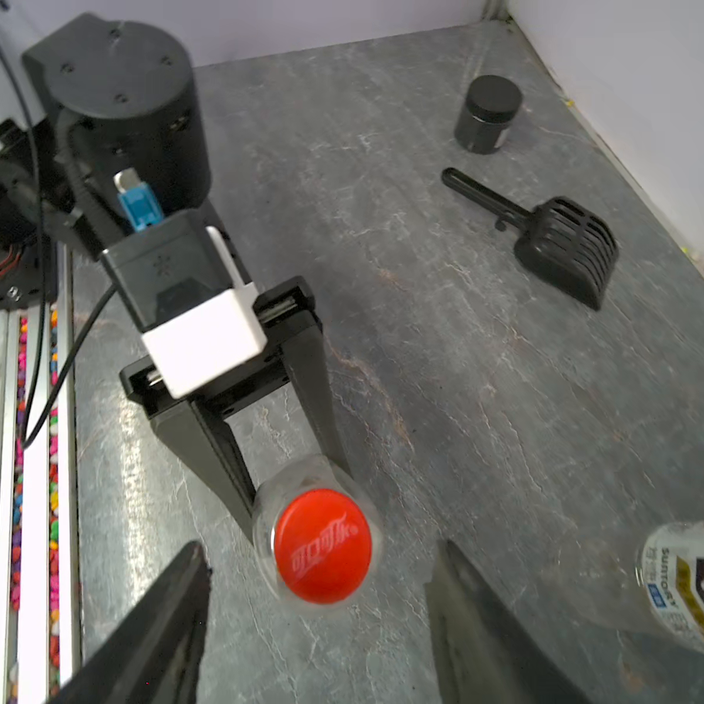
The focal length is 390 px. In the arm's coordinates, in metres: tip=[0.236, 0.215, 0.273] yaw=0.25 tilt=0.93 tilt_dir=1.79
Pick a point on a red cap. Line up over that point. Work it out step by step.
Red cap: at (322, 536)
Spot straight below the gripper: (315, 564)
Error right in the image ≈ 0.002 m
Error up in the image ≈ 0.007 m
Image right, in the arm's axes = (cos(yaw), sin(yaw)) = (cos(0.25), sin(0.25)) = (0.969, 0.247)
Image up, in the arm's axes = (-sin(yaw), cos(yaw)) = (-0.247, 0.969)
Move = error right * image right + error up * image up = 0.002 * (0.969, 0.247) + 0.007 * (-0.247, 0.969) = (0.000, 0.007) m
New position = tip + move = (0.236, 0.215) + (0.000, 0.007) = (0.236, 0.222) m
Distance to move = sqrt(0.000^2 + 0.007^2) = 0.007 m
Lined up to begin with (within 0.02 m)? 0.007 < 0.02, so yes
